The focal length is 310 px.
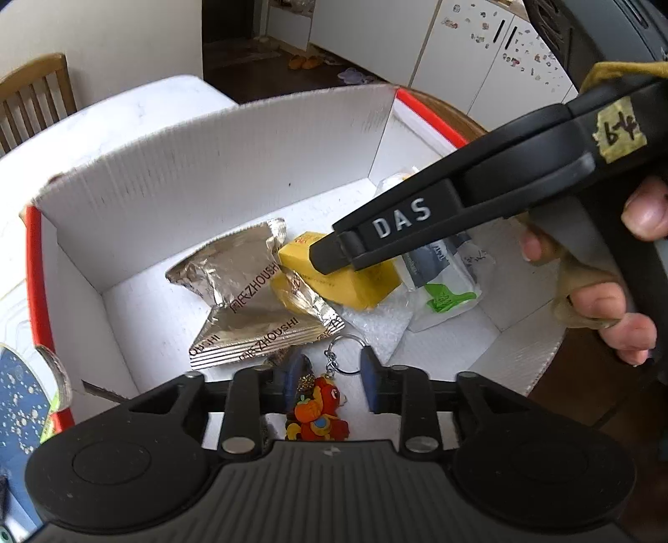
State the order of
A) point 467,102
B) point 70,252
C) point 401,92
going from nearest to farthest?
1. point 70,252
2. point 401,92
3. point 467,102

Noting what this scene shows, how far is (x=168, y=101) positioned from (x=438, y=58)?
1.632 meters

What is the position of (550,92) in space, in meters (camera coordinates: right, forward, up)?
(1.042, 1.011, 0.881)

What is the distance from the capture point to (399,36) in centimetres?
142.5

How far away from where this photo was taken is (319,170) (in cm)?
25.7

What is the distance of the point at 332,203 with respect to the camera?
280 millimetres

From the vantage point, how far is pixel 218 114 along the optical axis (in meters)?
0.161

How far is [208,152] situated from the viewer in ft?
0.581

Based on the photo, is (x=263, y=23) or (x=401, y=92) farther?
(x=263, y=23)

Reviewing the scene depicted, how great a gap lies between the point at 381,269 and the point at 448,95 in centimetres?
176.1

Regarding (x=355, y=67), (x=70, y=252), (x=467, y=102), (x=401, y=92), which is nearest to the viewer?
(x=70, y=252)

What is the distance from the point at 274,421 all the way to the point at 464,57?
1.802 m

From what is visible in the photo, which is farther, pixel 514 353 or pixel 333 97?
pixel 333 97

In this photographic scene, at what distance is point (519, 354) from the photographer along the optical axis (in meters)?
0.158

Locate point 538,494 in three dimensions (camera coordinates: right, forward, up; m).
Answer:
(0.038, 0.037, -0.040)

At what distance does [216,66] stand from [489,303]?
246.4 cm

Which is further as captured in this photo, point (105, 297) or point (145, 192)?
point (105, 297)

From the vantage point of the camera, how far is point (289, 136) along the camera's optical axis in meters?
0.208

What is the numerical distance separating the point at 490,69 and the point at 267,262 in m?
1.675

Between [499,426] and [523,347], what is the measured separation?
129mm

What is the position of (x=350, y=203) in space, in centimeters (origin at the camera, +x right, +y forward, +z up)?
(1.8, 28.4, 6.9)

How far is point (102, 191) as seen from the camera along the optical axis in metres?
0.143

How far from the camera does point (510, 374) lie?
0.458 ft
